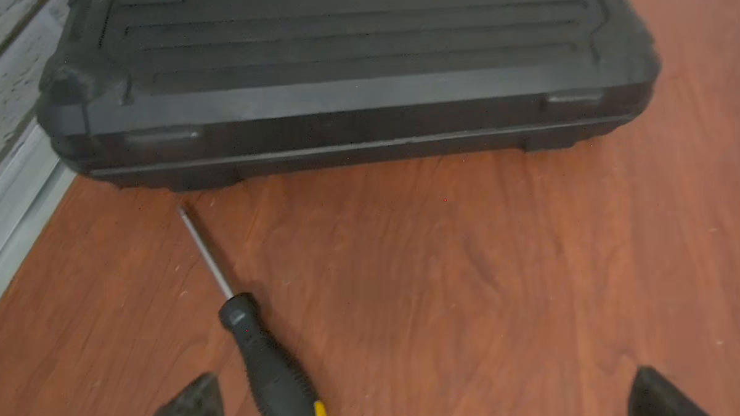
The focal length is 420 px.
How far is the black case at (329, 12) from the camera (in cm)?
26.6
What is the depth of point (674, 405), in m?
0.080
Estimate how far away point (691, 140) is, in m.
0.329
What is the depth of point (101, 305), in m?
0.246
